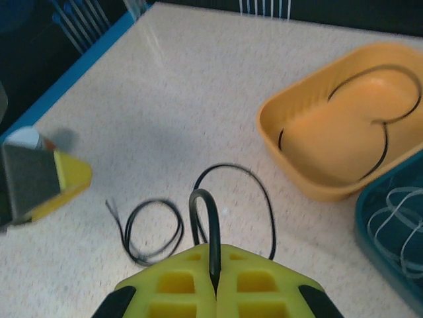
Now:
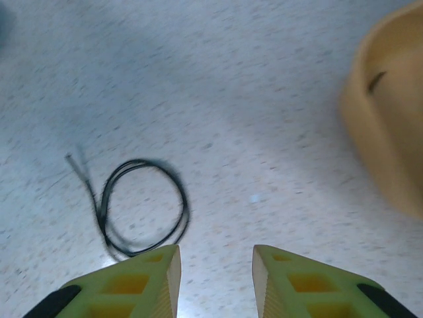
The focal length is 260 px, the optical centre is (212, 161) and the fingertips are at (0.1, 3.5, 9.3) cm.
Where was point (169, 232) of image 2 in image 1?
[169, 241]
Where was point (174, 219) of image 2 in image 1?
[173, 233]
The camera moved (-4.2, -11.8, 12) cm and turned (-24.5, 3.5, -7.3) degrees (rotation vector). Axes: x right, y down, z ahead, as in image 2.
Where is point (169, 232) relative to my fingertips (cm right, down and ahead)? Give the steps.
Match in image 1: (169, 241)
Lens distortion: small
With the camera's turn undone = (169, 241) rotated by (24.5, -3.5, 7.3) degrees = (151, 121)
Disparity in y = 121 − 232 = -111 px
Pixels from centre = 121 − 161 = -40 px
Depth = (focal length × move down − pixels from centre × move ahead) ÷ disparity = (260 × (-11.8) − (-40) × 12) ÷ (-111) = (-3068 − (-480)) ÷ (-111) = -2588 ÷ (-111) = 23.3 cm
Right of the camera = (x − centre x) × depth ÷ focal length = (169 − 212) × 23.3 ÷ 260 = -3.9 cm
Down from the camera = (y − centre y) × depth ÷ focal length = (232 − 161) × 23.3 ÷ 260 = 6.4 cm
Offset = (right, down, depth) − fingertips = (-3.9, 6.4, 23.3) − (0.1, 3.5, 9.3) = (-4.0, 2.9, 14.0) cm
Between the fingers? no
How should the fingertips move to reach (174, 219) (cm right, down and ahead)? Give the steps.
Match in image 1: (173, 233)
Lens distortion: small
With the camera's turn undone = (173, 233) rotated by (24.5, -3.5, 7.3) degrees = (156, 114)
Disparity in y = 114 − 219 = -105 px
Pixels from centre = 114 − 161 = -47 px
Depth = (focal length × move down − pixels from centre × move ahead) ÷ disparity = (260 × (-11.8) − (-47) × 12) ÷ (-105) = (-3068 − (-564)) ÷ (-105) = -2504 ÷ (-105) = 23.8 cm
Right of the camera = (x − centre x) × depth ÷ focal length = (174 − 212) × 23.8 ÷ 260 = -3.5 cm
Down from the camera = (y − centre y) × depth ÷ focal length = (219 − 161) × 23.8 ÷ 260 = 5.3 cm
Offset = (right, down, depth) − fingertips = (-3.5, 5.3, 23.8) − (0.1, 3.5, 9.3) = (-3.6, 1.8, 14.5) cm
Between the fingers? no
